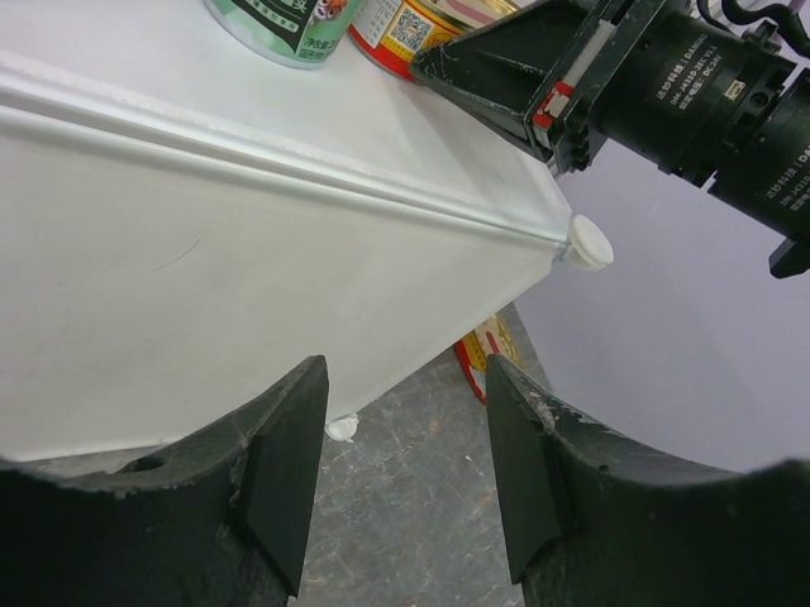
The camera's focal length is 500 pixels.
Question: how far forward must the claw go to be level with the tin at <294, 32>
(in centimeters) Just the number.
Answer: 14.1

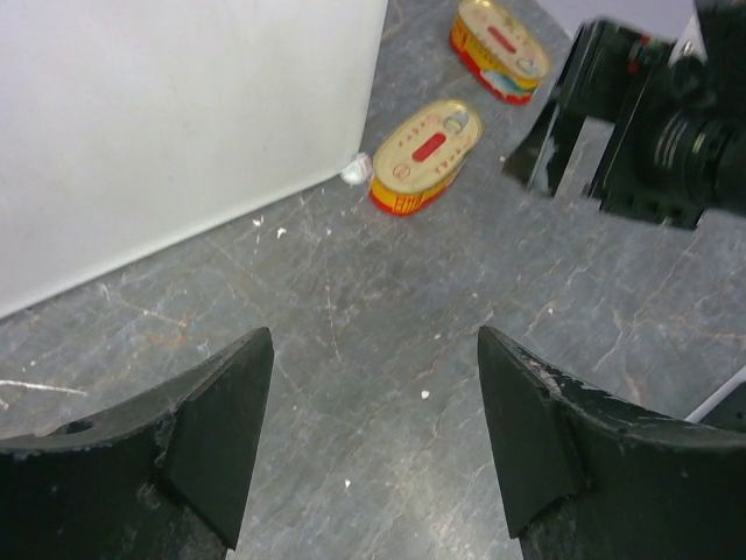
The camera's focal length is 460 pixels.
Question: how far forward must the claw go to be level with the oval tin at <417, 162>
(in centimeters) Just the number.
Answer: 29.6

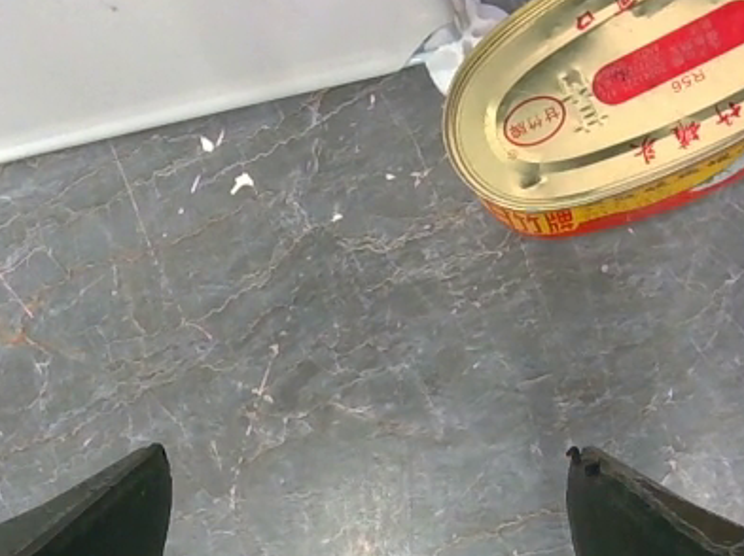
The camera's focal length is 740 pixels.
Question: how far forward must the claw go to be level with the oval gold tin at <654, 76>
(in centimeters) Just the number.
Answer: 13.3

